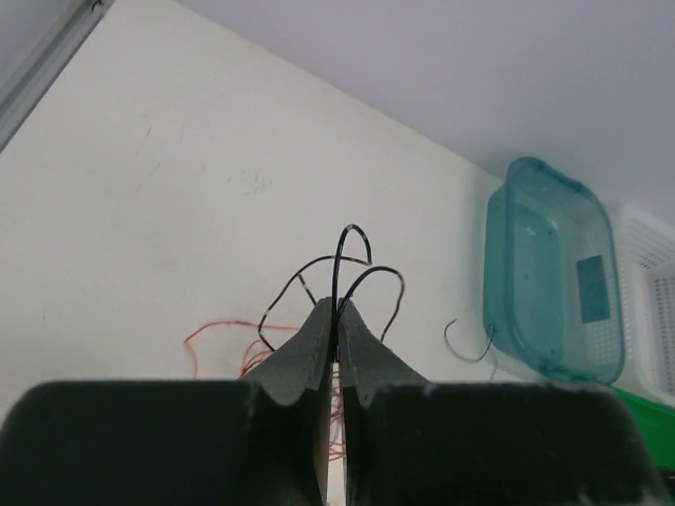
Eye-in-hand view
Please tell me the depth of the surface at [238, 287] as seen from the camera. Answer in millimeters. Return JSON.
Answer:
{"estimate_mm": 507}
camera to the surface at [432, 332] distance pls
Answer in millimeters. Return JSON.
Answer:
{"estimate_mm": 607}
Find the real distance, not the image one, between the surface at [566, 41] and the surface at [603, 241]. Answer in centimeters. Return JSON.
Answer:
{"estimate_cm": 37.6}
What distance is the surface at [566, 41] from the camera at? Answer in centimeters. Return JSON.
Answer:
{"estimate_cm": 53.4}
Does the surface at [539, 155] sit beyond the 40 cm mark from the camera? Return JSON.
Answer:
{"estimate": true}
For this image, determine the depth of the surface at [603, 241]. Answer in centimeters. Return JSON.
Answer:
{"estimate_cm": 74.5}
